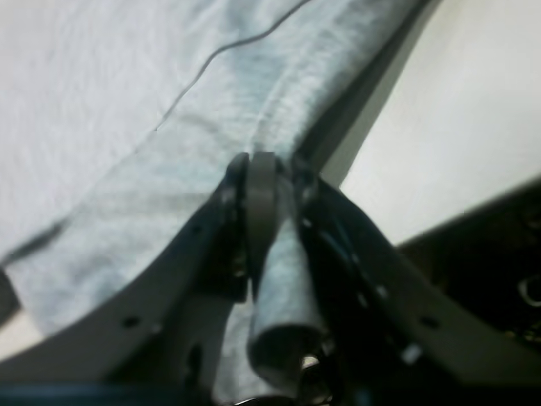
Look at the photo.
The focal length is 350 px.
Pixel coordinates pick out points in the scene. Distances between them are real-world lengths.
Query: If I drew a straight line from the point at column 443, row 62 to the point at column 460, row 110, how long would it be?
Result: ~1.9 cm
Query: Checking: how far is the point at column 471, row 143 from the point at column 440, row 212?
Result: ~2.5 cm
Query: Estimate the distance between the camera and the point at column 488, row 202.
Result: ~10.2 cm
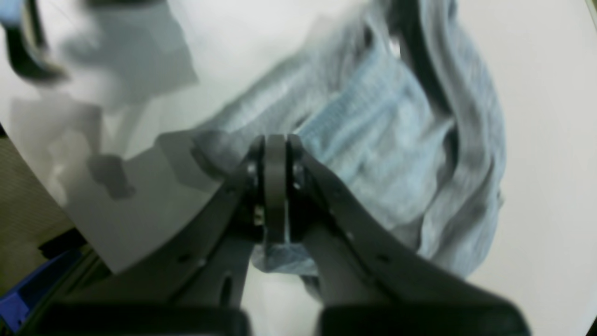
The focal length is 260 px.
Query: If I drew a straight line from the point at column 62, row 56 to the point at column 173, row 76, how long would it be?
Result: ~6.2 cm
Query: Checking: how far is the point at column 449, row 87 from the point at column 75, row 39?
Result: ~27.3 cm
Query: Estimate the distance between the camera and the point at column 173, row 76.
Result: ~17.5 cm
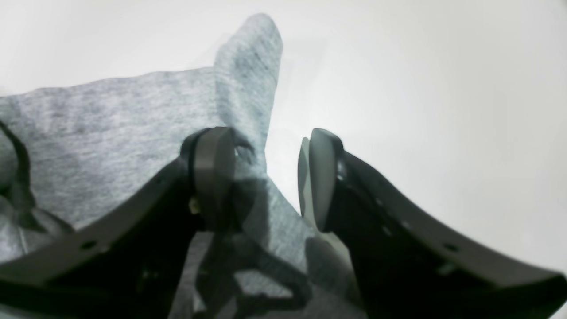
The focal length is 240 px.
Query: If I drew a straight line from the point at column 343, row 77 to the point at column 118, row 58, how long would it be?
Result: ~12.0 cm
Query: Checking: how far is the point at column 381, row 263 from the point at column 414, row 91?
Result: ~10.1 cm
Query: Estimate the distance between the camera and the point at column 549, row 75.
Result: ~13.5 cm
